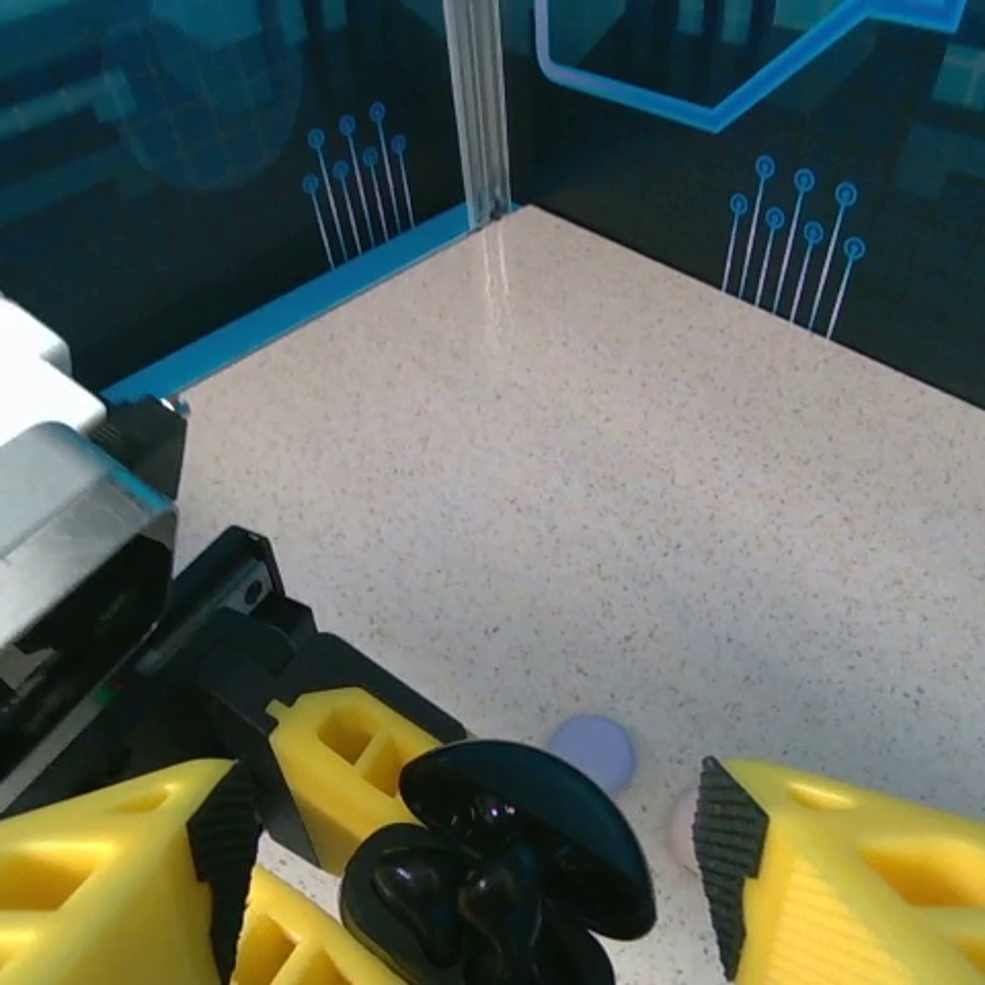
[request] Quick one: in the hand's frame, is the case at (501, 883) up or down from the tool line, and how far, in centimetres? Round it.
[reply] down 4cm
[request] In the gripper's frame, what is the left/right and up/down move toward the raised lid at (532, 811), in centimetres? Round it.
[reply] right 1cm, down 3cm
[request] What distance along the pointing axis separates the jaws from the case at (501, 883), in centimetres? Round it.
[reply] 2cm
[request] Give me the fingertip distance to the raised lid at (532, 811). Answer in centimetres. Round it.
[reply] 4cm
